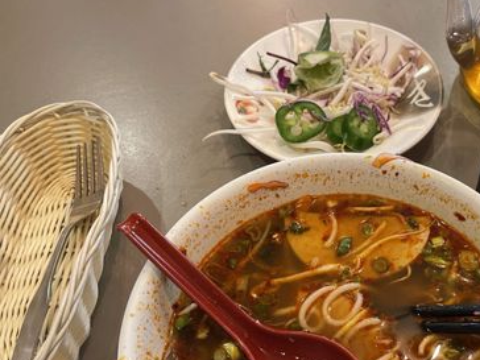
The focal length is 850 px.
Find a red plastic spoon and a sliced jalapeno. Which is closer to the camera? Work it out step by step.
Red plastic spoon: pixel (268, 348), depth ~ 46.8 cm
Sliced jalapeno: pixel (300, 120), depth ~ 58.5 cm
Comparison: 46.8 < 58.5
Closer: red plastic spoon
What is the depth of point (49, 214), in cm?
54.6
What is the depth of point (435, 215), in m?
0.51
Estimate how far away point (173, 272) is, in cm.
45.4
